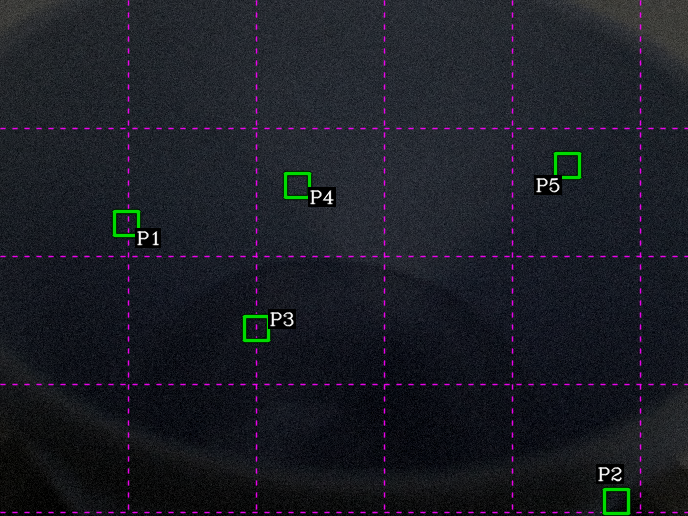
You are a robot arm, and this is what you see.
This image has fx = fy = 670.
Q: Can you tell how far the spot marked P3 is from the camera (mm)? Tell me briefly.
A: Somewhere near 124 millimetres.
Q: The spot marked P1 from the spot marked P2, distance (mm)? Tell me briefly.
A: Best guess: 68 millimetres.
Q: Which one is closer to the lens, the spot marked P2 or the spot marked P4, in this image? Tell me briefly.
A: The spot marked P2, it seems.
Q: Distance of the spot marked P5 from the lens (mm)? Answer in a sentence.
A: It's about 87 millimetres away.
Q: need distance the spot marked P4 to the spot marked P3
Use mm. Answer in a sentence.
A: I'd say 30 millimetres.
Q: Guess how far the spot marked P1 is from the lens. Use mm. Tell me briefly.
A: Estimated at 93 millimetres.
